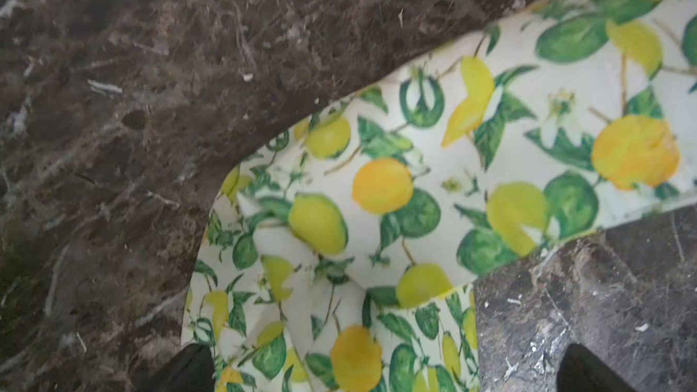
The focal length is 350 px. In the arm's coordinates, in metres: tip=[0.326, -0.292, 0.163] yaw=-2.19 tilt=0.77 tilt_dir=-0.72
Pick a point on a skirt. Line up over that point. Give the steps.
Skirt: pixel (429, 206)
Going straight down, the gripper lands at: (370, 339)
Gap right in the image ≈ 0.020 m
Gap up in the image ≈ 0.046 m
Image right, in the arm's axes = (cos(yaw), sin(yaw)) = (cos(-2.19), sin(-2.19)) = (-0.580, -0.814)
Image up, in the arm's axes = (-sin(yaw), cos(yaw)) = (0.814, -0.580)
Move = gap right · image right + gap up · image up = 0.020 · (-0.580, -0.814) + 0.046 · (0.814, -0.580) = (0.026, -0.043) m
Goal = tip + move = (0.326, -0.292) + (0.026, -0.043) = (0.352, -0.335) m
Length of the move = √(0.026² + (-0.043)²) = 0.050 m
Already lined up (within 0.02 m)? 0.050 ≥ 0.02, so no
